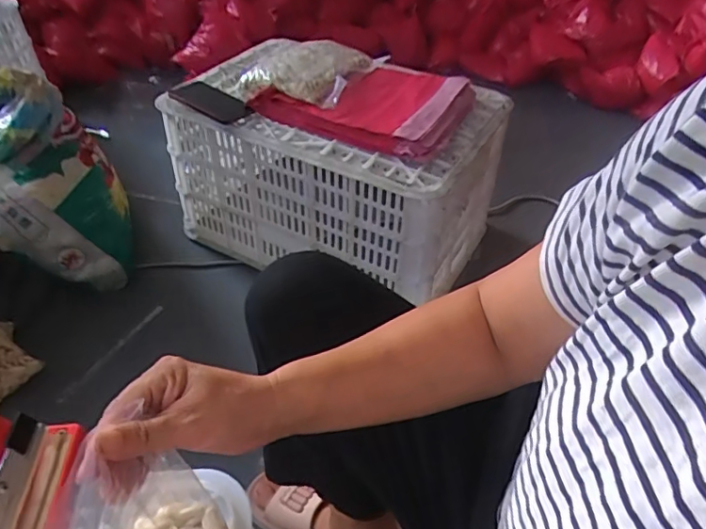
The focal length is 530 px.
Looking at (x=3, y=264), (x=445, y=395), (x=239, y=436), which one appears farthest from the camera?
(x=3, y=264)

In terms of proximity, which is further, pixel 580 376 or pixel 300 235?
pixel 300 235

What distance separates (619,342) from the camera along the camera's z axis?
272 millimetres

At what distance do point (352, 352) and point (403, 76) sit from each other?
83.1 cm

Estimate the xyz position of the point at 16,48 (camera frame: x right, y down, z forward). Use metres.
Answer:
(-0.781, -0.501, 1.230)

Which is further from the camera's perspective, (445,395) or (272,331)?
(272,331)

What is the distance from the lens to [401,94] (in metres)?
1.056

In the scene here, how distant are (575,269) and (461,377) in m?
0.134

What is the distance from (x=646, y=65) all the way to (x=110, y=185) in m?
1.594

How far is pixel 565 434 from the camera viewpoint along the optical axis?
282 millimetres

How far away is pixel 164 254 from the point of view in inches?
45.10

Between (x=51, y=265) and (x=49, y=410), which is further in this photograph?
(x=51, y=265)

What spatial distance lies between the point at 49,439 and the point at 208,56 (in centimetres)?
150.8

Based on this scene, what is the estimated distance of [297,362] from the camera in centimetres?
39.5

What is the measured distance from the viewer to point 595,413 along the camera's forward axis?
0.265 metres

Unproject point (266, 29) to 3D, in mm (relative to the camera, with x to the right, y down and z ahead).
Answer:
(-227, -619, 1397)

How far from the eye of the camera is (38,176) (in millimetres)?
938

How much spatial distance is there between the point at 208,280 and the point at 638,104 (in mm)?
1478

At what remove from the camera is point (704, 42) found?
5.129 feet

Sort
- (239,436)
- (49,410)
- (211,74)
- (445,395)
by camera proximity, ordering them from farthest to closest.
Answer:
(211,74) > (49,410) > (445,395) > (239,436)

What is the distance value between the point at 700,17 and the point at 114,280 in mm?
1841

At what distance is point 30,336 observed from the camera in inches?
40.22

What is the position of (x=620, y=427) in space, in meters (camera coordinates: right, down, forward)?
(0.127, 0.078, 0.252)
